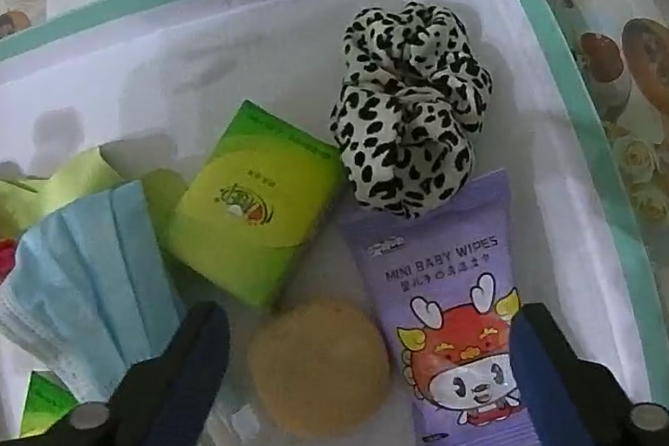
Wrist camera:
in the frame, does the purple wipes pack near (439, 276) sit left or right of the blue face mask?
right
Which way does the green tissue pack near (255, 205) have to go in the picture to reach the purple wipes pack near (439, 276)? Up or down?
down
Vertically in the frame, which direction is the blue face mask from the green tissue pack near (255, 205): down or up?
down
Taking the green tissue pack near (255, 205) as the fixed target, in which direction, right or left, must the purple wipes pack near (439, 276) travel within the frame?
left
